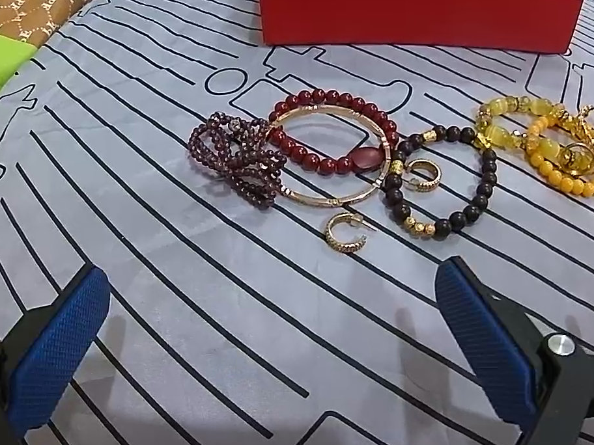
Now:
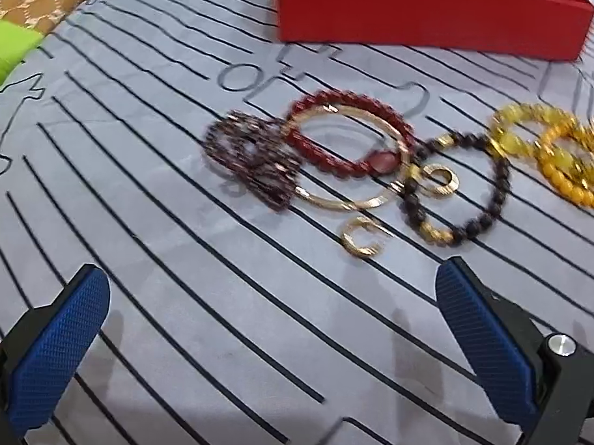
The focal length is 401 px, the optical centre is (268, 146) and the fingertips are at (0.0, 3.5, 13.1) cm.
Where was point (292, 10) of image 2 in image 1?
[278, 14]
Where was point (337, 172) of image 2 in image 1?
[320, 170]
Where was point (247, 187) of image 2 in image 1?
[231, 187]
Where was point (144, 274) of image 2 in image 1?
[131, 274]
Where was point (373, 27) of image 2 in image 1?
[359, 27]
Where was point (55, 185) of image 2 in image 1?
[47, 191]
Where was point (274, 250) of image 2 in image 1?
[258, 248]
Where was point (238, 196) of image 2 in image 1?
[223, 196]
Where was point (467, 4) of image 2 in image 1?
[454, 1]
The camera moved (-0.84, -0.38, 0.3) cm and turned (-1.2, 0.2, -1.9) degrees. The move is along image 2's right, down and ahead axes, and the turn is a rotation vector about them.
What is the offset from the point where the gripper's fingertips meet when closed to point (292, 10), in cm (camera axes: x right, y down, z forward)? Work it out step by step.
Same point in image 1: (278, 14)
Lens distortion: too large to triangulate
Depth ≈ 24.0 cm
Right of the camera ≈ 1.5 cm
Down from the camera ≈ -8.5 cm
Offset = (right, down, depth) - fingertips = (1.5, -8.5, 24.0) - (0.0, 3.5, 13.1) = (1.5, -12.0, 10.9) cm
Between the fingers? no
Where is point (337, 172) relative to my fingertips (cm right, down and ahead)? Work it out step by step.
Same point in image 1: (320, 170)
Lens distortion: small
With the camera's turn undone = (320, 170) rotated by (1.2, -0.2, 1.9) degrees = (318, 163)
Parallax in x = 318 - 337 = -19 px
Pixels from centre = 318 - 268 = 50 px
Depth = (focal length × move right - pixels from centre × move ahead) / parallax = (401 × (-0.84) - 50 × 0.3) / (-19) = (-336.84 - 15) / (-19) = -351.84 / (-19) = 18.5 cm
Right of the camera = (x - centre x) × depth / focal length = (337 - 268) × 18.5 / 401 = 3.2 cm
Down from the camera = (y - centre y) × depth / focal length = (172 - 146) × 18.5 / 401 = 1.2 cm
Offset = (right, down, depth) - fingertips = (3.2, 1.2, 18.5) - (0.0, 3.5, 13.1) = (3.2, -2.3, 5.4) cm
Between the fingers? no
